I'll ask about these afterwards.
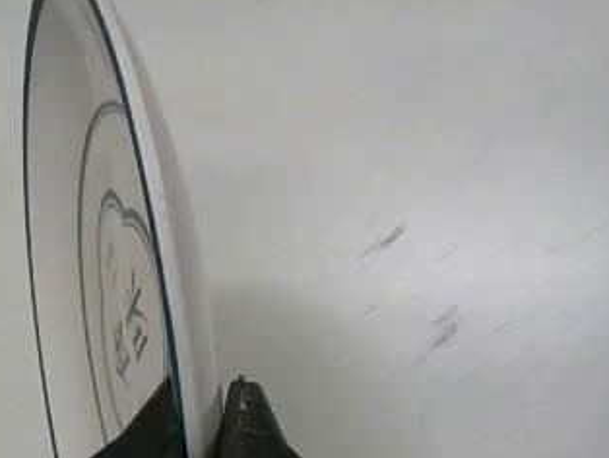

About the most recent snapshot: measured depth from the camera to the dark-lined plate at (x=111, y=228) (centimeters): 17.9
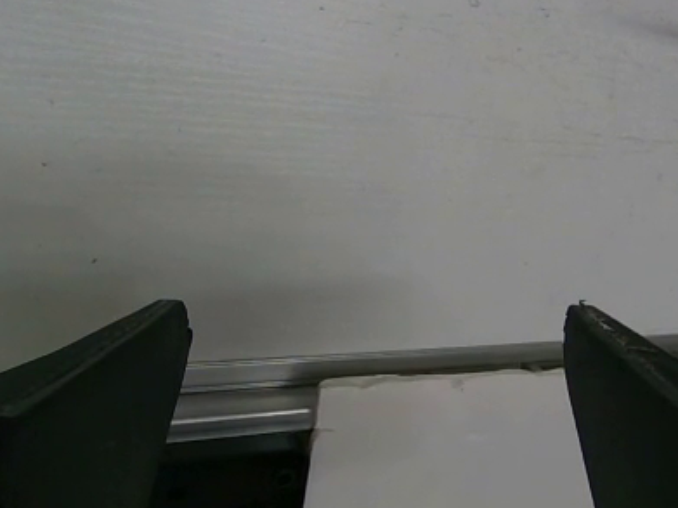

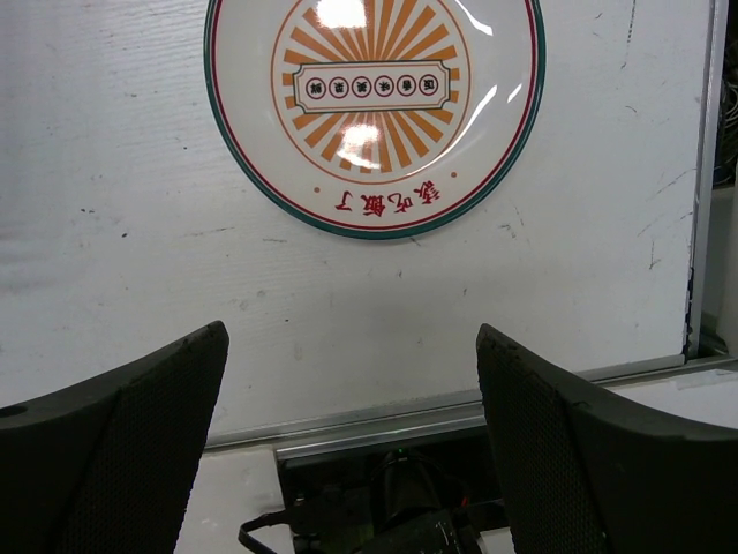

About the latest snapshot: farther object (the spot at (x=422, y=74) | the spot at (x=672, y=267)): spot at (x=672, y=267)
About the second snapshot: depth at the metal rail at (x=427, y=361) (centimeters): 27.5
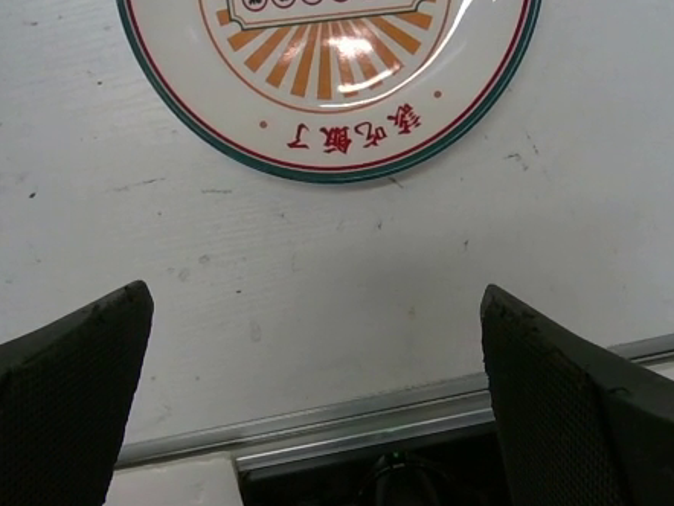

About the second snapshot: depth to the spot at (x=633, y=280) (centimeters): 29.4
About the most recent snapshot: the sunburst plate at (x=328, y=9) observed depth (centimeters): 29.0
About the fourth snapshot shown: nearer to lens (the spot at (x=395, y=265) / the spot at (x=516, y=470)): spot at (x=516, y=470)
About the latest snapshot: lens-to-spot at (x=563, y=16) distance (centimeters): 30.7
